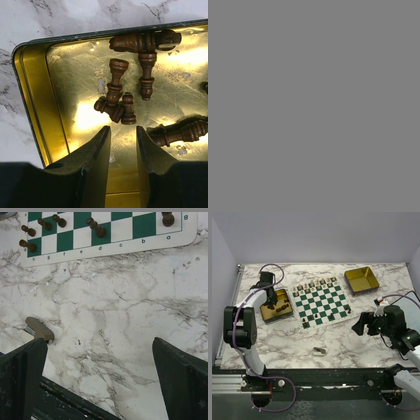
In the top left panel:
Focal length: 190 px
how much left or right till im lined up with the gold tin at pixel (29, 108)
67mm to the left
